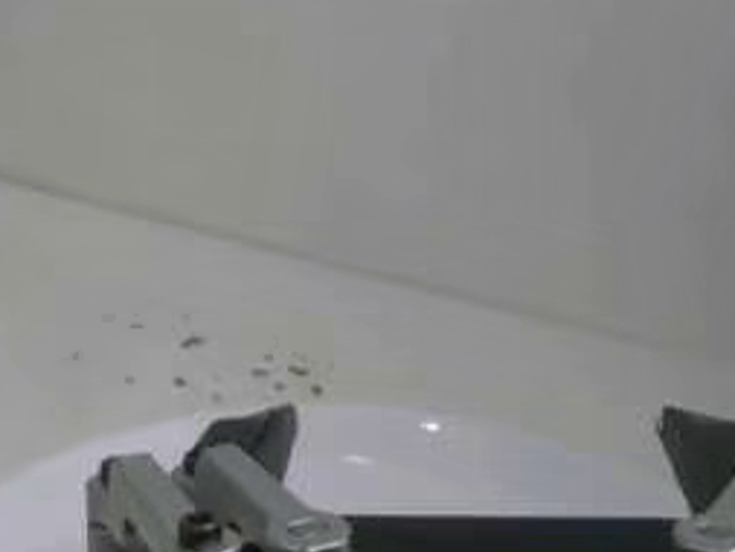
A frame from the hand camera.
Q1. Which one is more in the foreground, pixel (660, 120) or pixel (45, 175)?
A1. Pixel (660, 120)

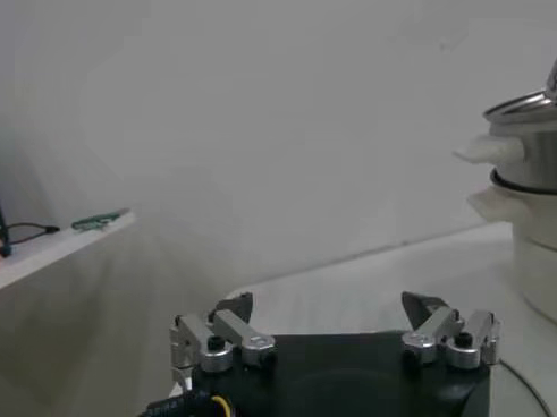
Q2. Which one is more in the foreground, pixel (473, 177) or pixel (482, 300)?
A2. Pixel (482, 300)

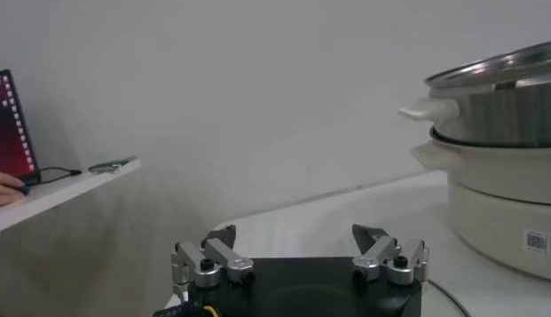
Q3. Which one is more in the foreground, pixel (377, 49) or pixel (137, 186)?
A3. Pixel (377, 49)

